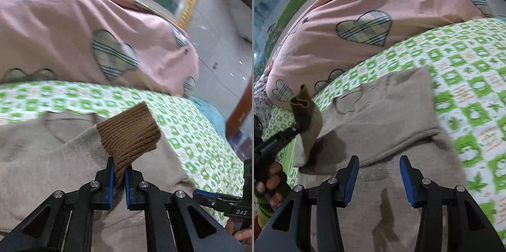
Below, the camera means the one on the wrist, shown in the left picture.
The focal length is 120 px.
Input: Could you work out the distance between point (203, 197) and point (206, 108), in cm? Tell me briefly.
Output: From point (203, 197) to point (206, 108) it is 151.4 centimeters.
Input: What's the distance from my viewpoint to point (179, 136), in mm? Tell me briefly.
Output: Point (179, 136) lies at roughly 400 millimeters from the camera.
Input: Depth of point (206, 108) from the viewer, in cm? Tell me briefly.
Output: The range from the camera to point (206, 108) is 129.5 centimeters.
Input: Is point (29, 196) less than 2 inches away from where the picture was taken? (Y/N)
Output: N
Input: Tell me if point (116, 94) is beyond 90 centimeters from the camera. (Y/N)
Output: N
